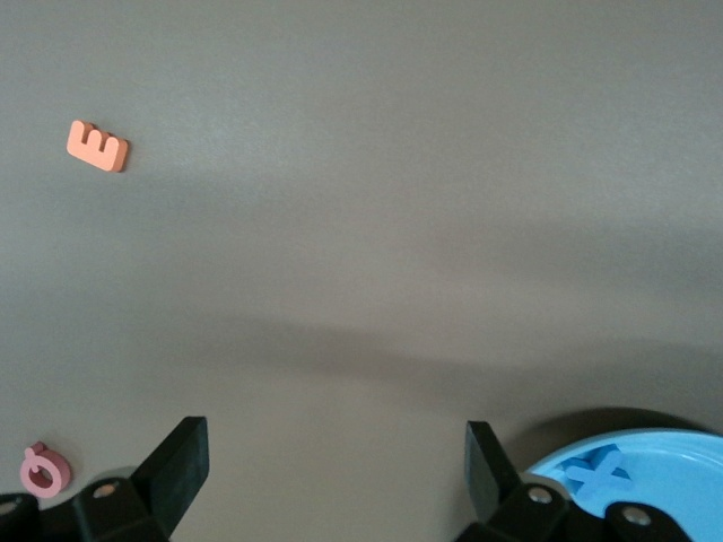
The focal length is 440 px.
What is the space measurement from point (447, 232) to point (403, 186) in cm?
3.4

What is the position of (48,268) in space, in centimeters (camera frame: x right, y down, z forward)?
(-20.3, -0.5, 27.7)

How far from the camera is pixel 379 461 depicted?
269mm

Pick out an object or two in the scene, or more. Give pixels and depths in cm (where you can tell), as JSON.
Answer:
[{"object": "ring-shaped letter", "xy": [44, 472]}, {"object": "blue plate", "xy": [667, 459], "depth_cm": 23.7}]

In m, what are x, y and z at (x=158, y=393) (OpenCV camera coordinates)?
(-0.134, 0.077, 0.283)

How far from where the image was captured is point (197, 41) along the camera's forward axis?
0.776ft

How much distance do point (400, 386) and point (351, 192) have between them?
11.6cm

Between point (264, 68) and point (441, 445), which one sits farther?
point (441, 445)

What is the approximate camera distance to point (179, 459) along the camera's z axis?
0.416 feet

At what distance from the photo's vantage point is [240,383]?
0.896ft

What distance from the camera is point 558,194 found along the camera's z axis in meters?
0.225

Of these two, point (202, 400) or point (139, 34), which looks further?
point (202, 400)

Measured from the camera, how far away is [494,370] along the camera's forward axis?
24.8 cm

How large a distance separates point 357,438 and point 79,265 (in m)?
0.205

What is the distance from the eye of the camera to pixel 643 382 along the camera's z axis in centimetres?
23.7

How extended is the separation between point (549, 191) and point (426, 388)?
129 millimetres

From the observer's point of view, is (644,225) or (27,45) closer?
(644,225)

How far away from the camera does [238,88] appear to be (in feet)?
0.782
